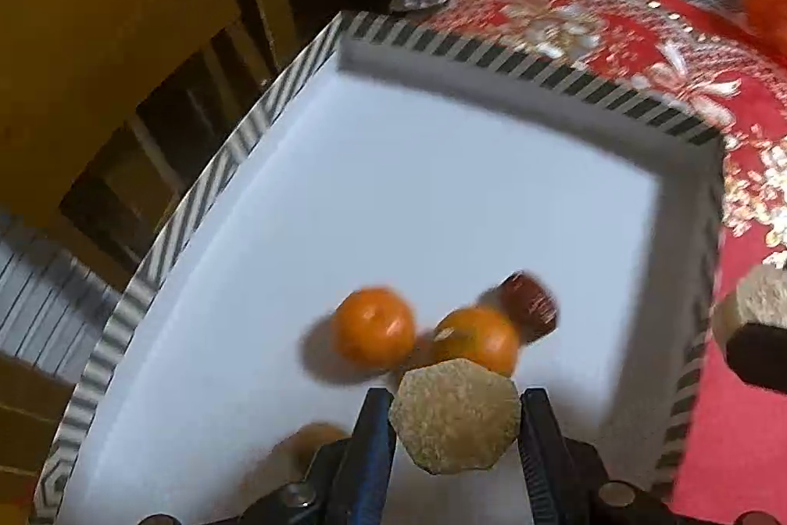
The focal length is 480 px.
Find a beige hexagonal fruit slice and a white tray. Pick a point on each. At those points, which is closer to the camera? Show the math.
Beige hexagonal fruit slice: at (454, 413), depth ≈ 10.9 cm
White tray: at (423, 162), depth ≈ 23.9 cm
Depths: 10.9 < 23.9
Closer: beige hexagonal fruit slice
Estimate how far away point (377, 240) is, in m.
0.220
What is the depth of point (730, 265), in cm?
22.3
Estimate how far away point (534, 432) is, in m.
0.100
